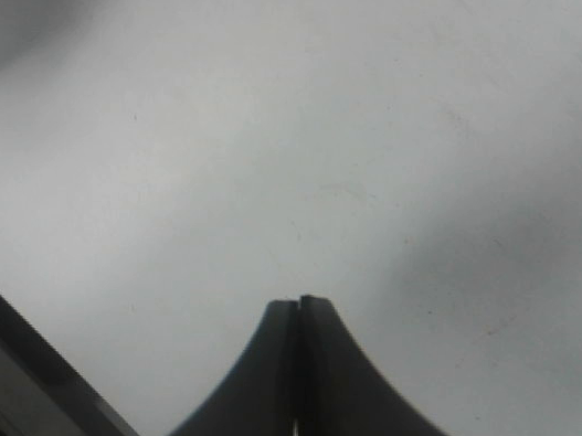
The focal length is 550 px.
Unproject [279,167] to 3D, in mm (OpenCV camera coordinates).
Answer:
(-5, -25, 271)

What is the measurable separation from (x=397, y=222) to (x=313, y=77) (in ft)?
0.27

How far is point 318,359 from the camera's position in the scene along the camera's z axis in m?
0.09

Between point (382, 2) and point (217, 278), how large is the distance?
0.515 feet

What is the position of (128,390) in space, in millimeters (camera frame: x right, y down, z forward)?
(-83, 88, 289)

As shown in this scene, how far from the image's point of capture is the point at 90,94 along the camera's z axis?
27.7 cm

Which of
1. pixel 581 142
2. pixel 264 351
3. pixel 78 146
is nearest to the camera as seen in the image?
pixel 264 351

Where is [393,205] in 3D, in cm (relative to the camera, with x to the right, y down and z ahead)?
(5.0, -0.6, 26.8)

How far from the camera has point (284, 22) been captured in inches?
10.41

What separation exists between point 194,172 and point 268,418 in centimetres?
21.2

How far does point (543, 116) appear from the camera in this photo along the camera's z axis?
0.847ft

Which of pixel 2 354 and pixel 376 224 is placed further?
pixel 2 354

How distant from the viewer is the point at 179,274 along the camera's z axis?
0.28m

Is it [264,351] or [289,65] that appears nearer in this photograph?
[264,351]

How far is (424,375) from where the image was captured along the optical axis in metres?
0.28

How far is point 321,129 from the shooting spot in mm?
268

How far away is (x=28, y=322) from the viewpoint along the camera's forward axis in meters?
0.29

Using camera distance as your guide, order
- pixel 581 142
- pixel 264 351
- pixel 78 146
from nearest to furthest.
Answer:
pixel 264 351
pixel 581 142
pixel 78 146

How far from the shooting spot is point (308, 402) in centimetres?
9.6

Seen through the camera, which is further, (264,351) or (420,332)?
(420,332)

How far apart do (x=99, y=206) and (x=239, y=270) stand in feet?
0.26

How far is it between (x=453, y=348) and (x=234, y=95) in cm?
16.4

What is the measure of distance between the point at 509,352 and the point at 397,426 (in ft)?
0.73
